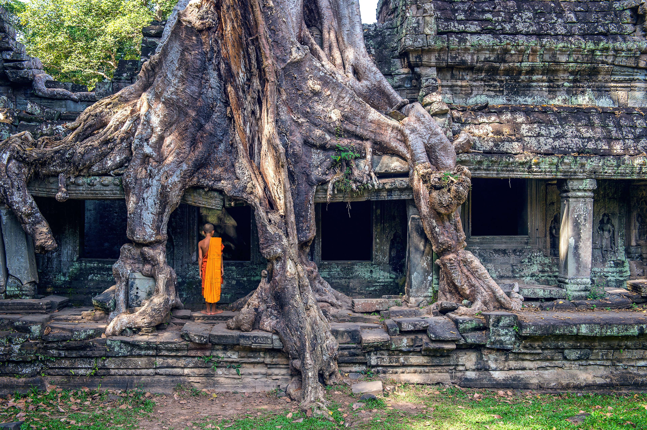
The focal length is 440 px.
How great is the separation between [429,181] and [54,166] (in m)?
5.40

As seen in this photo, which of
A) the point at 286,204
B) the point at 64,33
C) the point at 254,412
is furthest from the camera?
the point at 64,33

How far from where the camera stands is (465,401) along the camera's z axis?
5.35 m

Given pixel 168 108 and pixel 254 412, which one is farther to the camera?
pixel 168 108

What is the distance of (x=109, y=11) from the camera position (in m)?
16.2

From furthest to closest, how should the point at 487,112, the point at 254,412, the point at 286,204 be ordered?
the point at 487,112, the point at 286,204, the point at 254,412

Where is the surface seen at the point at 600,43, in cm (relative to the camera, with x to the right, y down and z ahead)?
(476, -295, 763)

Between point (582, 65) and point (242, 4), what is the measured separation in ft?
19.4

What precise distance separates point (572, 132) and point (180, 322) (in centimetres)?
654

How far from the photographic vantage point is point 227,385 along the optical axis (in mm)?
5629

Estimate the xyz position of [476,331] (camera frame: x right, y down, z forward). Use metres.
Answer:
(2.01, 1.54, 5.86)

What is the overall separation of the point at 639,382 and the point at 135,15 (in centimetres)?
1726

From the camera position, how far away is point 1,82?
26.7 feet

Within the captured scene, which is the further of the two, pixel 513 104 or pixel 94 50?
pixel 94 50

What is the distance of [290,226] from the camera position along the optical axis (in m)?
6.02

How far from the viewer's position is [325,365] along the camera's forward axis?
17.7 feet

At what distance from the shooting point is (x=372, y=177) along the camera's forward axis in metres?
6.45

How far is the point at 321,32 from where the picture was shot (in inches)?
309

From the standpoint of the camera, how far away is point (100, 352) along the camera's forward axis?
5562 millimetres

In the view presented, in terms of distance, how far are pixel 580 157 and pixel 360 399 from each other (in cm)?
477

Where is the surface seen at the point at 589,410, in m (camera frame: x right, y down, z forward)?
(3.09, 2.28, 5.16)

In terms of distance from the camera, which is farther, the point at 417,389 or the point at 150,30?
the point at 150,30

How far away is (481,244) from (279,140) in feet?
13.3
